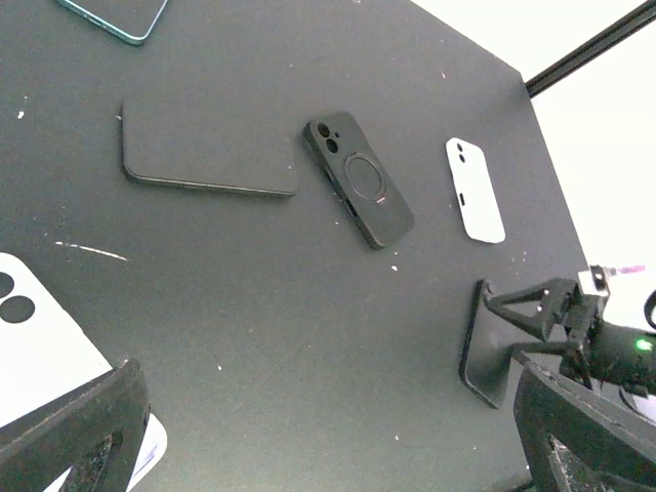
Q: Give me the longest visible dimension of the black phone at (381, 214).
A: 5.8 inches
